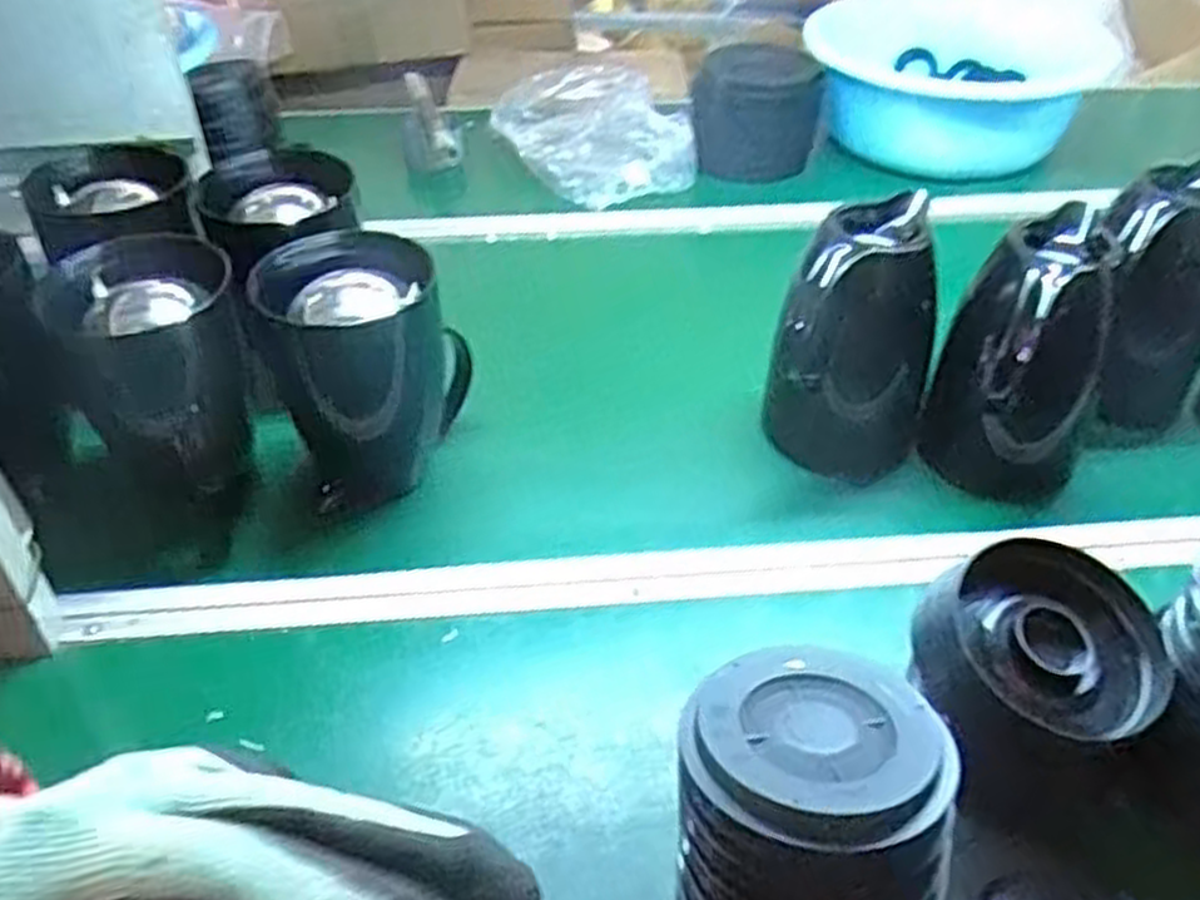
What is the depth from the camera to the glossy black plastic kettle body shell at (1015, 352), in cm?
76.8
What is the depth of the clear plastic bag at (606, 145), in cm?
122.3
